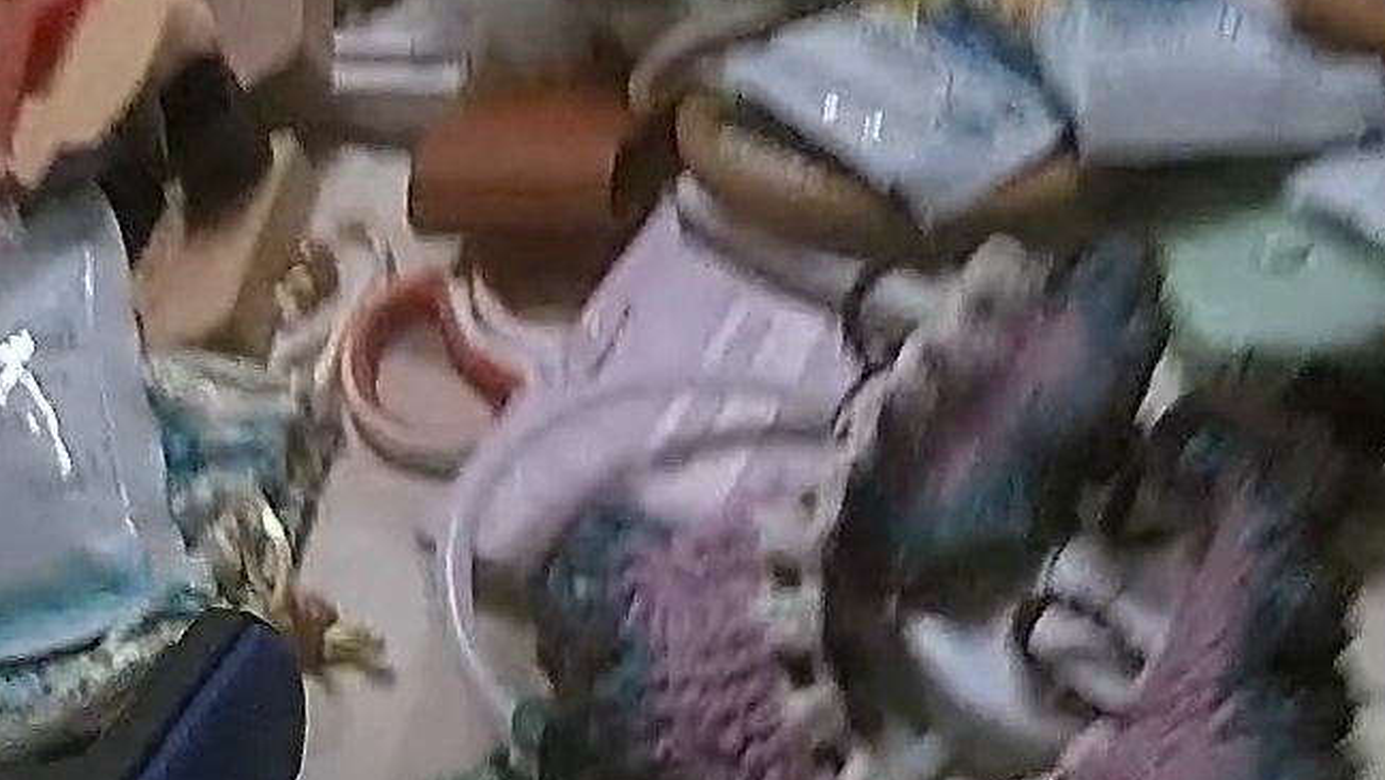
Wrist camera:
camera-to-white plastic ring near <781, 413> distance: 21.9 centimetres.
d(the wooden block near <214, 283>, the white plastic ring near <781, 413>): 13.0 centimetres.
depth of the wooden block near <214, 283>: 25.5 centimetres.
